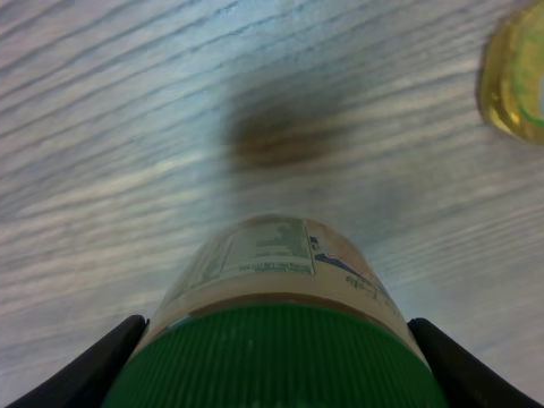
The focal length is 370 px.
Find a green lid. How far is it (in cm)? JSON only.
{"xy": [268, 355], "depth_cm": 5.9}
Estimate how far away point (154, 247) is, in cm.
19.9
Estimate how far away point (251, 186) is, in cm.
19.0
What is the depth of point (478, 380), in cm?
6.3
